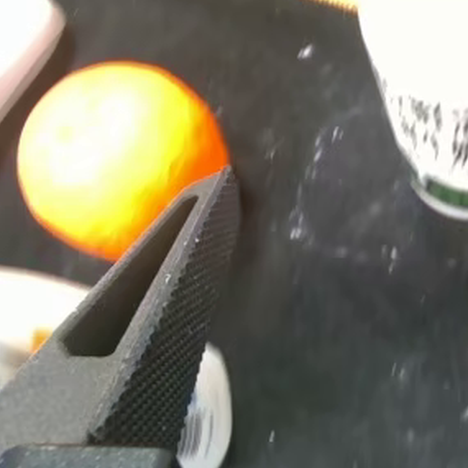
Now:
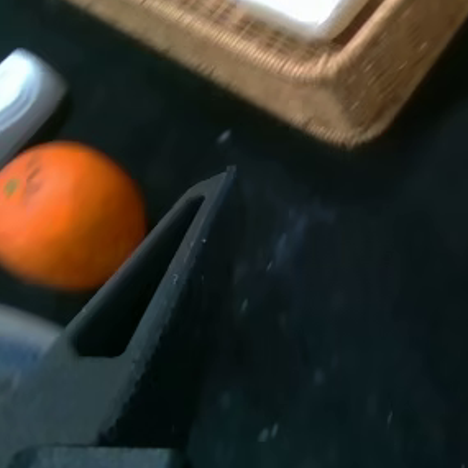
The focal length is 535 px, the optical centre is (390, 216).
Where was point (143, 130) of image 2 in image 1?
[188, 57]
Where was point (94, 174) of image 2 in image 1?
[174, 98]
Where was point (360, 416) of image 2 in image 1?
out of view
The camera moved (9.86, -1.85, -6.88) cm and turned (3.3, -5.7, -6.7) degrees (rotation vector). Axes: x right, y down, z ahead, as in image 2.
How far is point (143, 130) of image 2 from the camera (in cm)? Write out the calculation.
Same point in image 1: (188, 57)
Lens distortion: small
Without the rotation = (188, 57) rotated by (-3.3, 5.7, 6.7) degrees = (266, 76)
Disparity in x = 266 - 143 = 123 px
Pixels from centre = 266 - 390 = -124 px
Depth = (focal length · move right - pixels from centre · move ahead) / disparity = (535 · 9.86 - (-124) · (-6.88)) / 123 = (5275.1 - 853.12) / 123 = 4421.98 / 123 = 36.0 cm
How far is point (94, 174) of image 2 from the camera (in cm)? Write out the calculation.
Same point in image 1: (174, 98)
Lens distortion: small
Without the rotation = (174, 98) rotated by (-3.3, 5.7, 6.7) degrees = (248, 113)
Disparity in x = 248 - 94 = 154 px
Pixels from centre = 248 - 390 = -142 px
Depth = (focal length · move right - pixels from centre · move ahead) / disparity = (535 · 9.86 - (-142) · (-6.88)) / 154 = (5275.1 - 976.96) / 154 = 4298.14 / 154 = 27.9 cm
